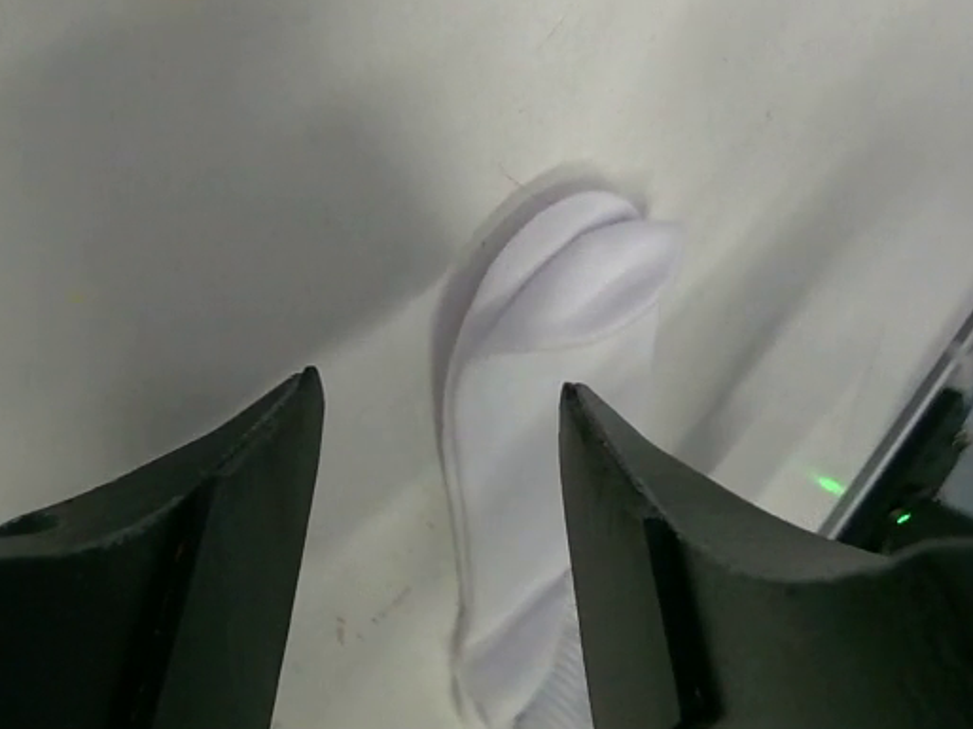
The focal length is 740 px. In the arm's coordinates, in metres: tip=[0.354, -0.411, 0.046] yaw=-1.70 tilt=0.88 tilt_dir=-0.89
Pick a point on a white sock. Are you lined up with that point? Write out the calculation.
White sock: at (563, 311)
Going straight down, the gripper lands at: (362, 355)
Gap right in the image ≈ 0.067 m
Gap up in the image ≈ -0.001 m
Image right, in the arm's axes = (cos(yaw), sin(yaw)) = (cos(-1.70), sin(-1.70)) = (-0.129, -0.992)
Image up, in the arm's axes = (-sin(yaw), cos(yaw)) = (0.992, -0.129)
Move = gap right · image right + gap up · image up = 0.067 · (-0.129, -0.992) + (-0.001) · (0.992, -0.129) = (-0.010, -0.066) m
Goal = tip + move = (0.354, -0.411) + (-0.010, -0.066) = (0.344, -0.477) m
Distance to move = √((-0.010)² + (-0.066)²) = 0.067 m
Lined up (within 0.02 m)? 0.067 ≥ 0.02, so no
